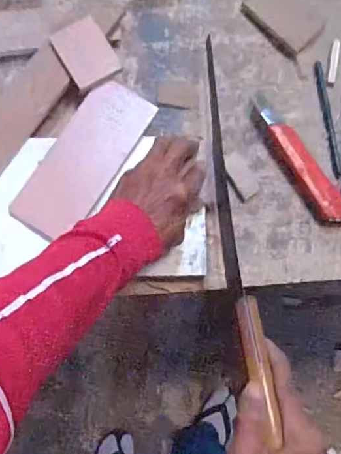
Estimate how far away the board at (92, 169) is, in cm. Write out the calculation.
Opposite edges: (134, 91), (36, 232)
Real span ≈ 18.4 cm
Apparent span = √((134 - 36)² + (232 - 91)²) = 172 px
Focal length ≈ 460 px
Depth = focal length · real span / apparent span = 460 · 18.4 / 172 = 49.2 cm
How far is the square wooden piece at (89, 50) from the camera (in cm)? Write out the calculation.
Opposite edges: (67, 24), (103, 82)
Real span ≈ 7.3 cm
Apparent span = √((103 - 67)² + (82 - 24)²) = 68 px
Depth = focal length · real span / apparent span = 460 · 7.3 / 68 = 49.4 cm
